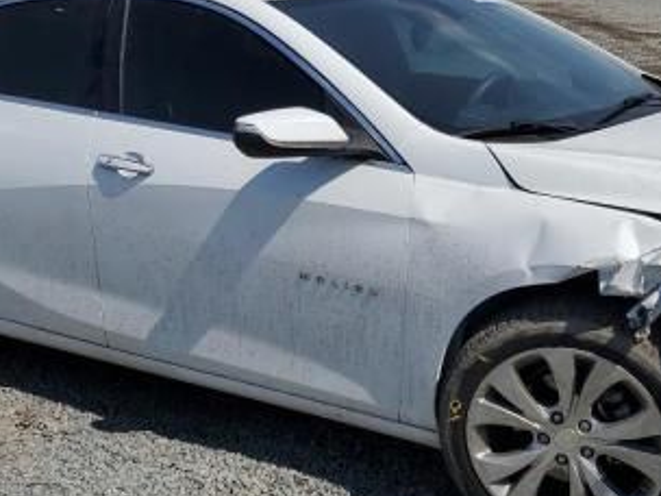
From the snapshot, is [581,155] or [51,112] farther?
[51,112]

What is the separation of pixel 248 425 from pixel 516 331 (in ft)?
4.57

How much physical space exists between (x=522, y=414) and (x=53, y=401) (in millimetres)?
2070

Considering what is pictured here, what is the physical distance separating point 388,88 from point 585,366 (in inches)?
41.5

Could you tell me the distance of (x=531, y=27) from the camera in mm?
4291

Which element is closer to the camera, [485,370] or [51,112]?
[485,370]

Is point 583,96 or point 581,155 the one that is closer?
point 581,155

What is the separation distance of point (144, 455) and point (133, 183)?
0.92m

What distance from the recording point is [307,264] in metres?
3.37

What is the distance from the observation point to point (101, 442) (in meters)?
3.99

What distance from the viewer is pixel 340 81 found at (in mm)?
3420

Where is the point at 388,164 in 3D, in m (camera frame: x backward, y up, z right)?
(-3.26, 0.24, 0.17)

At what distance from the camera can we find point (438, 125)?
3.29 meters

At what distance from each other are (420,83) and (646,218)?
926mm

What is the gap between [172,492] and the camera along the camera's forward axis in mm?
3590

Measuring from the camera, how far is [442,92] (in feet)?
11.4

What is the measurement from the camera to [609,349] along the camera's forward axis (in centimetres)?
287

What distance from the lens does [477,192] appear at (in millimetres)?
3107

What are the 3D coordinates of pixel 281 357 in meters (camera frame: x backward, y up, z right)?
(-3.52, -0.34, -0.15)

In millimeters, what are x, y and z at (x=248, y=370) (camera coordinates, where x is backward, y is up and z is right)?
(-3610, -391, -257)

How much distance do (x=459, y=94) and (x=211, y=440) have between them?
147 centimetres
